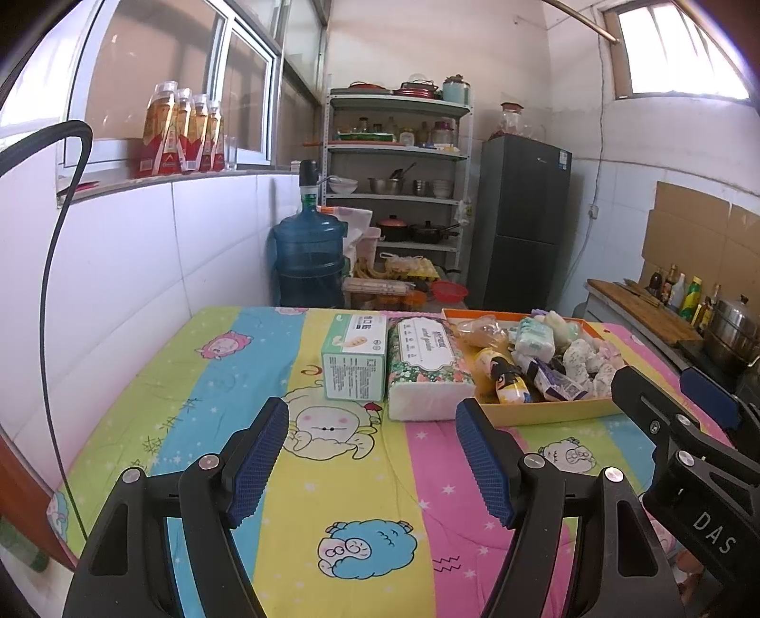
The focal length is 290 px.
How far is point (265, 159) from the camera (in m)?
1.059
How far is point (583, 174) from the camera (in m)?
1.577
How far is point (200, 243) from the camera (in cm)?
53.1
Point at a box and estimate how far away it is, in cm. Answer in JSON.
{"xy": [357, 337], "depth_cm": 31.5}
